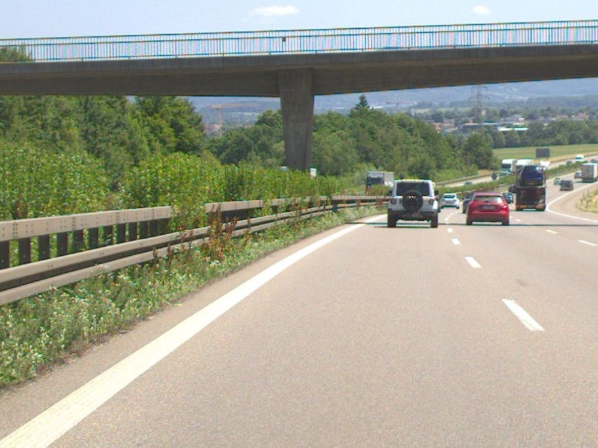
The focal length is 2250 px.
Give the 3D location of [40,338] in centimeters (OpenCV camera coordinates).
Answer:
(-208, 92, 1825)

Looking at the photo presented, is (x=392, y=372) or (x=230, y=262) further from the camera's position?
(x=230, y=262)

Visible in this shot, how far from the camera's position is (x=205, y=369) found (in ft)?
58.0

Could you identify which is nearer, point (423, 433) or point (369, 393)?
point (423, 433)

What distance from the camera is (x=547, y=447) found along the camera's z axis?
12.7 m

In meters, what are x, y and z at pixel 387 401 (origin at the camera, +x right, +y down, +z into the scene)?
(0.60, 1.20, 15.23)

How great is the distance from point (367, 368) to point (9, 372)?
10.2 feet

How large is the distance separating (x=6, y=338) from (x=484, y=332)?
233 inches

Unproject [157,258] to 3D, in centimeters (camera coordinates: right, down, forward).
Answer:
(-184, 44, 2934)

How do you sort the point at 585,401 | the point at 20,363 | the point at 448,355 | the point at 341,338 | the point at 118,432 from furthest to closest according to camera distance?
the point at 341,338, the point at 448,355, the point at 20,363, the point at 585,401, the point at 118,432

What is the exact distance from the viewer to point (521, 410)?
14697 mm

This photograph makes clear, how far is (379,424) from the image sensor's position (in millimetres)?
13865

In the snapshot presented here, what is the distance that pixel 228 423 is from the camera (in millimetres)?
13839

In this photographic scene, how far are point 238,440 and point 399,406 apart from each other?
2.18 m

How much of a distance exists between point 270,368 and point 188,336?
350 cm

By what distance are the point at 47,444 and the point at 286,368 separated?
520cm

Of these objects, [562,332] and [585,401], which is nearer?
[585,401]

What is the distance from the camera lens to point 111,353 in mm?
19040

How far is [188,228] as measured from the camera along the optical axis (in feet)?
111

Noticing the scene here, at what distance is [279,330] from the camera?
2220cm

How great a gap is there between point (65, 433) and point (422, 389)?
3728 millimetres

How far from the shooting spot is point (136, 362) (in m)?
18.2

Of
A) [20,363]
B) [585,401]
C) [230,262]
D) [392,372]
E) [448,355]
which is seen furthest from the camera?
[230,262]
